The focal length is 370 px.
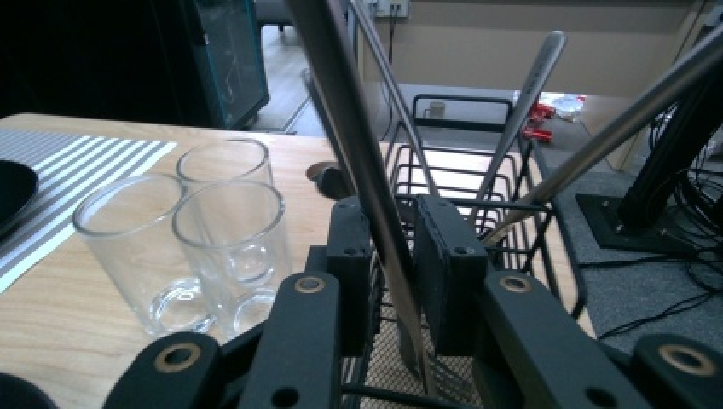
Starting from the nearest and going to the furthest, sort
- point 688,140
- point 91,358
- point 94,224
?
point 94,224 → point 91,358 → point 688,140

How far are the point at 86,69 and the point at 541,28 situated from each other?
5.518ft

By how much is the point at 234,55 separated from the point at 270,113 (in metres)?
0.442

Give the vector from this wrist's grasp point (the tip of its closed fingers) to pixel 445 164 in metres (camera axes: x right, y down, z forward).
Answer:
(0.097, -0.059, 0.341)

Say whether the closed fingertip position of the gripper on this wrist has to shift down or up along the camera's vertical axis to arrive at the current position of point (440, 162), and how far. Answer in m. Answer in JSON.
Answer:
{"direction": "up", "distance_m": 0.061}

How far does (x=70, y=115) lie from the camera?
54.68 inches

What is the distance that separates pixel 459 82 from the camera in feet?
4.999

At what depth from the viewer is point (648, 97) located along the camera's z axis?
0.341 ft

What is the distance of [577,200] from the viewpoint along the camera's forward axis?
4.721 ft

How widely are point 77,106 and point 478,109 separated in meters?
1.907

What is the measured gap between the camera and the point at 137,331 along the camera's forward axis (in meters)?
0.276

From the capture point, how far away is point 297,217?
37.8 cm

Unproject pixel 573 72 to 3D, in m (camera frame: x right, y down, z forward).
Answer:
(0.828, -0.514, 1.418)

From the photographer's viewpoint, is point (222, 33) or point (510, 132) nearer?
point (510, 132)

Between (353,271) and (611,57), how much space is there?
1.689m

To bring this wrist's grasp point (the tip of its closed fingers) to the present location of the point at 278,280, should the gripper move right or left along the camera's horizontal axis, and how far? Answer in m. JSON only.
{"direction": "left", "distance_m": 0.058}

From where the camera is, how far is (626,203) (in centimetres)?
127.4

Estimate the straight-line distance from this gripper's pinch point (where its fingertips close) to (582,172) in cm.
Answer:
7.8

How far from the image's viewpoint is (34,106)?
4.115ft

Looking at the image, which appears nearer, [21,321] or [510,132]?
[510,132]

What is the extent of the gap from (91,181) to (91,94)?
1259mm

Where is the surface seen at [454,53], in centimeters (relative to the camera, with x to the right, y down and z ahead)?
(37.5, -60.0, 145.6)

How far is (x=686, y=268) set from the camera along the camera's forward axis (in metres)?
1.165

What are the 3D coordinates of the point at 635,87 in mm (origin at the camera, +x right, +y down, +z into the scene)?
(1062, -454, 1413)

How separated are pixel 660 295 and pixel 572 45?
913 millimetres

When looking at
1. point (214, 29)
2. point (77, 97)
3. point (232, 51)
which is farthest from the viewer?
point (232, 51)

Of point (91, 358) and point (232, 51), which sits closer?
point (91, 358)
